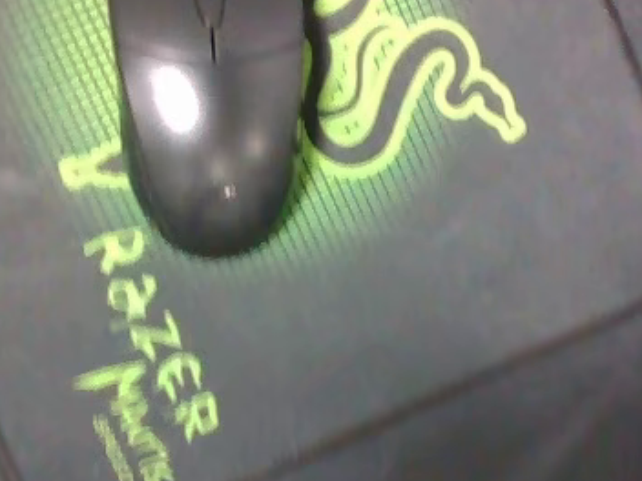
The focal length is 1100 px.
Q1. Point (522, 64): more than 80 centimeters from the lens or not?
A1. No

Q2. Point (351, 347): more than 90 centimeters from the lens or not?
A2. No

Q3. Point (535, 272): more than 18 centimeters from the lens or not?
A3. Yes

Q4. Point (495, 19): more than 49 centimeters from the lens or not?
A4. No

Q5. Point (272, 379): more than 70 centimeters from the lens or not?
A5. No

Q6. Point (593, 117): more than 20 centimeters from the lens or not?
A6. Yes

